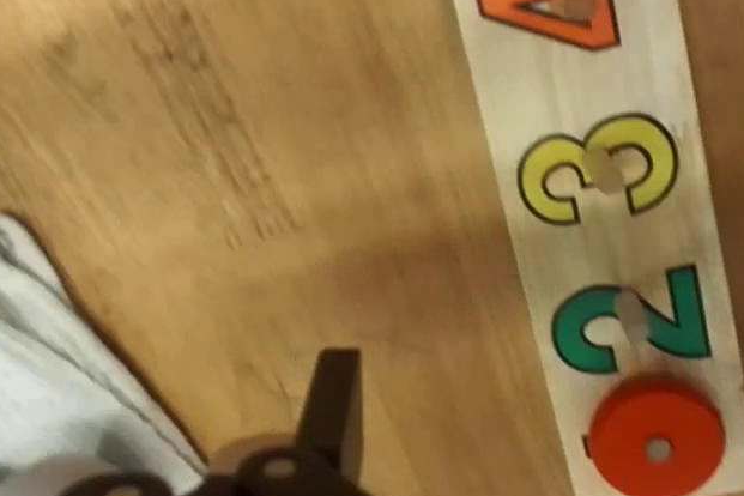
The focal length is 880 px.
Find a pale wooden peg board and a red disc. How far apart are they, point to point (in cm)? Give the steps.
Pale wooden peg board: pixel (490, 94), depth ≈ 23.6 cm
Red disc: pixel (658, 465), depth ≈ 24.9 cm
Gap in the image plane ≈ 11.3 cm
Depth gap = 24.9 - 23.6 = 1.3 cm
Straight-line distance = sqrt(gap in the image plane^2 + depth gap^2) = sqrt(11.3^2 + 1.3^2) = 11.4 cm
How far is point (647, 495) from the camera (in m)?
0.252
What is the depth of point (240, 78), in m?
0.241
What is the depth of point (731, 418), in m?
0.252
